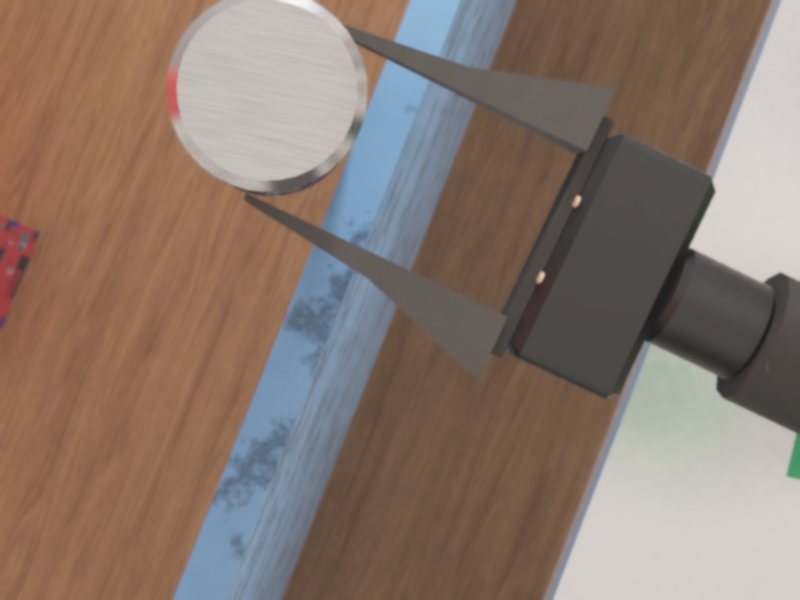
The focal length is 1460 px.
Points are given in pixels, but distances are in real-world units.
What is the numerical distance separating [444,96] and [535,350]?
27.2 centimetres

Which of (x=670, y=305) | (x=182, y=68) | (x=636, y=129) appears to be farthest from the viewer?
(x=636, y=129)

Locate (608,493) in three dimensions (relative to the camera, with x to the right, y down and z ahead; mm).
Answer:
(130, 120, 911)

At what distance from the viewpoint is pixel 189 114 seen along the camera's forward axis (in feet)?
1.75

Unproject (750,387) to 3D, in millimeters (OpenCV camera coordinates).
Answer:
(142, 35, 592)

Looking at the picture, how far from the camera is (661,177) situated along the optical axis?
59.1cm

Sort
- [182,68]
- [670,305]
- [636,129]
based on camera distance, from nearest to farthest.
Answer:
[182,68], [670,305], [636,129]

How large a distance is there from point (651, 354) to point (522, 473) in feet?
2.27

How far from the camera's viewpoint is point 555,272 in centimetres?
59.1

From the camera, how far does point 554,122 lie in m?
0.59

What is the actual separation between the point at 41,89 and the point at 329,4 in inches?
13.04

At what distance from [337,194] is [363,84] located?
0.09 meters

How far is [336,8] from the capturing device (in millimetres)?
1619

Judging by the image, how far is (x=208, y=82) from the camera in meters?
0.54

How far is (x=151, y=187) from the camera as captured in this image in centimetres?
160.8

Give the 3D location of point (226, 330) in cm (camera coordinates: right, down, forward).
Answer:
(-19.0, 3.3, 159.9)

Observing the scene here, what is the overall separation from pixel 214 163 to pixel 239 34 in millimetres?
48

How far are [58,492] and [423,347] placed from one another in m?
0.43

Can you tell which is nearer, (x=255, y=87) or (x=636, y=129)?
(x=255, y=87)

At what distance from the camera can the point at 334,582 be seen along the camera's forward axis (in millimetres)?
1582

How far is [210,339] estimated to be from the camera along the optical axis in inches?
62.91

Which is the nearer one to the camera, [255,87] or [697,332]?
[255,87]

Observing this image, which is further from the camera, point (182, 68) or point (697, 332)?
point (697, 332)
